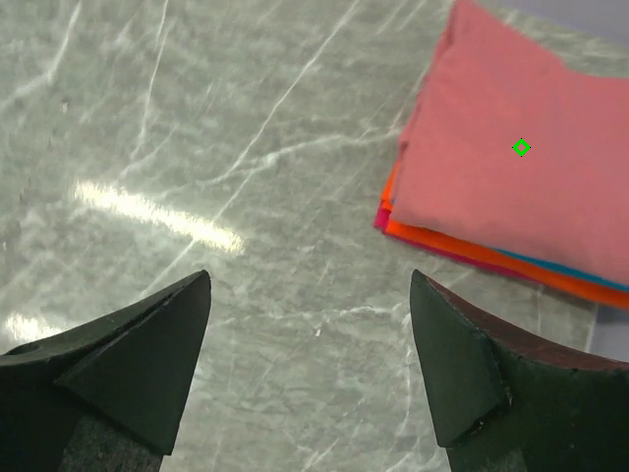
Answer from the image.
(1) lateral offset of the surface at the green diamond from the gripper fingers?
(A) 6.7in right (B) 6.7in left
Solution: A
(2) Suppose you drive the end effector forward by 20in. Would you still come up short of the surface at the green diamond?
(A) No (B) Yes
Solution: A
